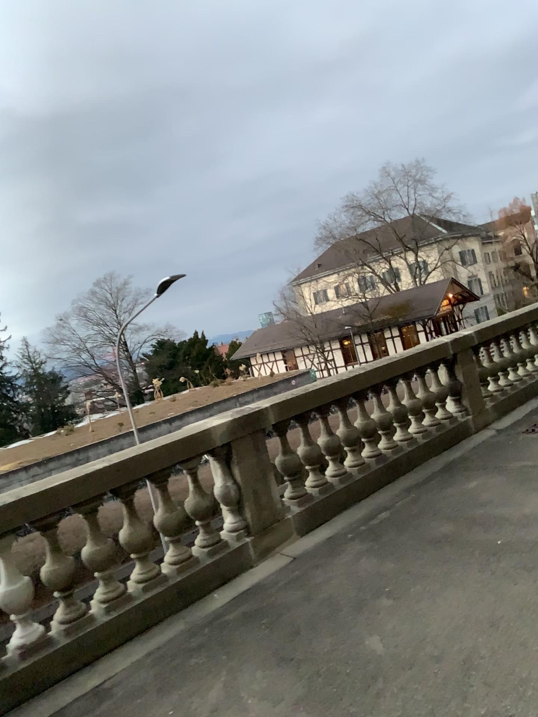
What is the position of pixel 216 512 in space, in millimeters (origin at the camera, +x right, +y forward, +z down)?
(-370, 4238, 1157)

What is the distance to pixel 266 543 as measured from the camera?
4402 mm

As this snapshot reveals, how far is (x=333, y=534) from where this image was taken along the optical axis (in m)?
4.44

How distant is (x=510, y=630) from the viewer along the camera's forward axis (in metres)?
2.63

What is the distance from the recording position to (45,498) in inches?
134

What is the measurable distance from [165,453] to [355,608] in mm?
1571

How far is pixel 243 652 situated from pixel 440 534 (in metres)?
1.53

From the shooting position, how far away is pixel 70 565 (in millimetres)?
3504

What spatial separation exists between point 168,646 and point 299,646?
0.85 m

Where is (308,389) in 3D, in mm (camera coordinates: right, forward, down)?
(336, 4910, 320)

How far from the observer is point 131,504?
3.76m

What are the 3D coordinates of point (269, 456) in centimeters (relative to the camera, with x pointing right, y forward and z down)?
(1, 460, 82)

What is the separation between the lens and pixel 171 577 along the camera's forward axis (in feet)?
12.7

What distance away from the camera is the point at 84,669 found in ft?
10.9

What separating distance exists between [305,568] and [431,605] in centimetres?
111

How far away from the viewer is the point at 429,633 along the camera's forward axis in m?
2.78
